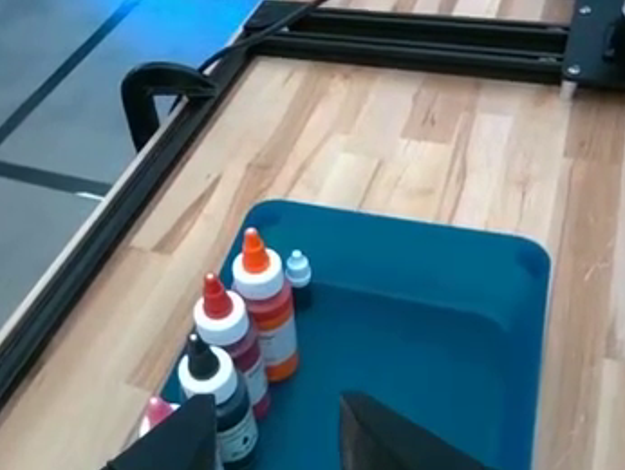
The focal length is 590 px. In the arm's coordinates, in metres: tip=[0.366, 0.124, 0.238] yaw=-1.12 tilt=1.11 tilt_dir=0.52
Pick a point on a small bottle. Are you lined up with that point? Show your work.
Small bottle: pixel (262, 286)
Spot straight below the gripper: below the picture
Gap right in the picture ≈ -0.009 m
Gap up in the picture ≈ 0.169 m
Picture right, in the arm's axes = (cos(yaw), sin(yaw)) = (cos(-1.12), sin(-1.12)) = (0.436, -0.900)
Picture up, in the arm's axes = (-sin(yaw), cos(yaw)) = (0.900, 0.436)
Move = gap right · picture right + gap up · picture up = -0.009 · (0.436, -0.900) + 0.169 · (0.900, 0.436) = (0.148, 0.082) m
Goal = tip + move = (0.366, 0.124) + (0.148, 0.082) = (0.514, 0.206) m
Length of the move = √(0.148² + 0.082²) = 0.169 m
Lined up (within 0.02 m)? 0.169 ≥ 0.02, so no
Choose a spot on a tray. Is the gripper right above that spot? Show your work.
Tray: pixel (423, 322)
Spot straight below the gripper: below the picture
Gap right in the picture ≈ 0.094 m
Gap up in the picture ≈ 0.211 m
Picture right, in the arm's axes = (cos(yaw), sin(yaw)) = (cos(-1.12), sin(-1.12)) = (0.436, -0.900)
Picture up, in the arm's axes = (-sin(yaw), cos(yaw)) = (0.900, 0.436)
Move = gap right · picture right + gap up · picture up = 0.094 · (0.436, -0.900) + 0.211 · (0.900, 0.436) = (0.231, 0.007) m
Goal = tip + move = (0.366, 0.124) + (0.231, 0.007) = (0.597, 0.131) m
Length of the move = √(0.231² + 0.007²) = 0.231 m
Lined up (within 0.02 m)? 0.231 ≥ 0.02, so no
